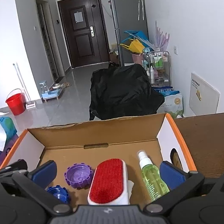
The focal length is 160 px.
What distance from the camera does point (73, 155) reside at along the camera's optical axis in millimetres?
342

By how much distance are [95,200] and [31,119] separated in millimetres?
2360

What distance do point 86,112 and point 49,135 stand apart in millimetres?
1779

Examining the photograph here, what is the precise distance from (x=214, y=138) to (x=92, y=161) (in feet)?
0.953

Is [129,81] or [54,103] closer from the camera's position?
[129,81]

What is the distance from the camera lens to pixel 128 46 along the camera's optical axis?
2.359m

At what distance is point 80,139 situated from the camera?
0.352 m

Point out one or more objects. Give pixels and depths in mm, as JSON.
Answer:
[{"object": "red-faced lint brush", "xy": [108, 181], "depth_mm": 212}, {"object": "blue cap", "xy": [58, 193], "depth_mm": 234}, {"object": "purple cap", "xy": [78, 175], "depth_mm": 270}, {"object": "green spray bottle", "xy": [151, 179], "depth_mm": 230}]

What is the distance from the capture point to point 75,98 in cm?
253.7

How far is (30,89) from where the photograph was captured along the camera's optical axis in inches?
96.31

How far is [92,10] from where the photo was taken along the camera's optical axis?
3678mm

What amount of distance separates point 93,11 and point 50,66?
2.035 m

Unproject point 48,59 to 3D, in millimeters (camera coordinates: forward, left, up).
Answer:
(3022, 1337, 1127)

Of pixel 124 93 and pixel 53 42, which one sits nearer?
pixel 124 93

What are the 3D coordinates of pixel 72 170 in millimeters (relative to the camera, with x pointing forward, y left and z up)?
(281, 76, -111)

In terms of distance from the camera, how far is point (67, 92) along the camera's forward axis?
283.1cm

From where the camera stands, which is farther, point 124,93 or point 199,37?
point 124,93

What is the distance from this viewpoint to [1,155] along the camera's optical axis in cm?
28.3
